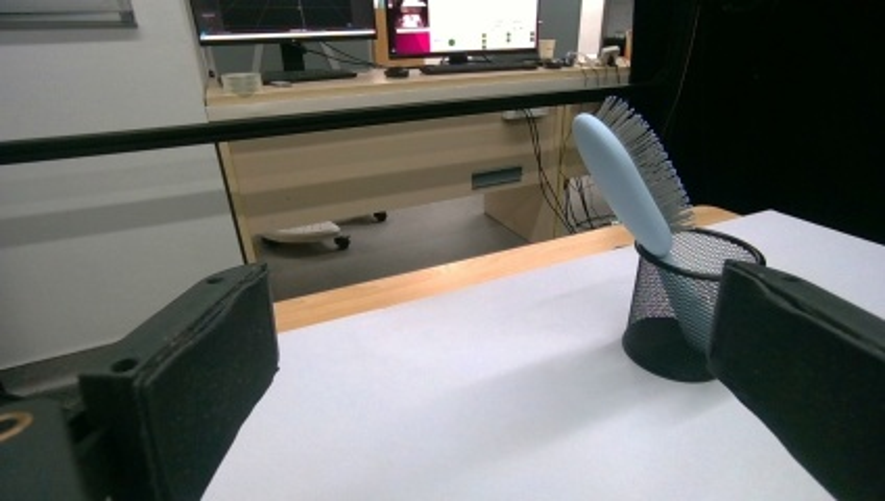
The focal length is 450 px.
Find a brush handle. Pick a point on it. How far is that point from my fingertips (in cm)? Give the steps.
Where the fingertips would meet: pixel (482, 280), depth ≈ 11.4 cm
Brush handle: pixel (610, 163), depth ≈ 28.6 cm
Ahead = object depth − fingertip depth = 28.6 − 11.4 = 17.2 cm
Right of the fingertips ≈ 9.6 cm
Down from the fingertips ≈ -6.2 cm
Total distance = √(ahead² + right² + down²) = √(17.2² + 9.6² + (-6.2)²) = 20.7 cm
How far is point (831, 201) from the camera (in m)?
1.27
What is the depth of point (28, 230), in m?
1.15
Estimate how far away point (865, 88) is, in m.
1.14
